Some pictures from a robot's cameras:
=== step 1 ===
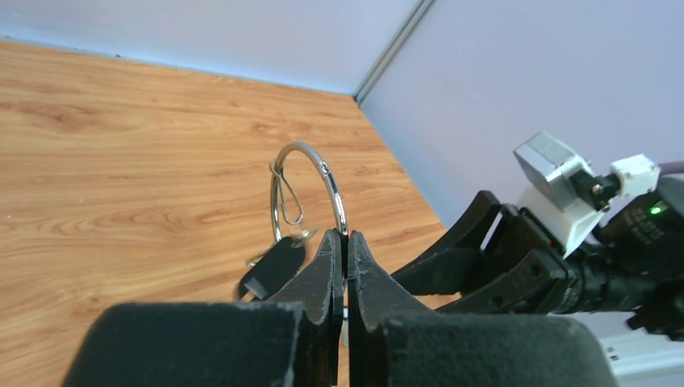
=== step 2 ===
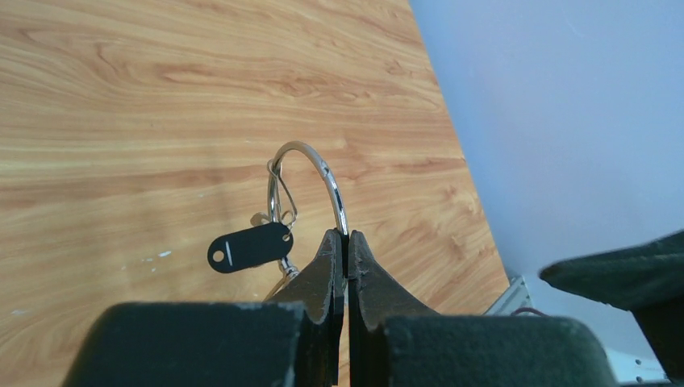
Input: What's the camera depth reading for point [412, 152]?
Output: 54.7 cm
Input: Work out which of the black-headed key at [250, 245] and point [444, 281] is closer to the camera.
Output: The black-headed key at [250, 245]
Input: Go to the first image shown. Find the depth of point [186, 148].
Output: 55.3 cm
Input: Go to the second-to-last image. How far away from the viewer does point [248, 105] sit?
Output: 71.5 cm
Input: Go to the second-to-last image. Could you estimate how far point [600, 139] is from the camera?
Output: 66.1 cm
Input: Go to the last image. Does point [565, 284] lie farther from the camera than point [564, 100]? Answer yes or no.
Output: No
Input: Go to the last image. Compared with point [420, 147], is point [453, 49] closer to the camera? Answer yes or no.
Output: No
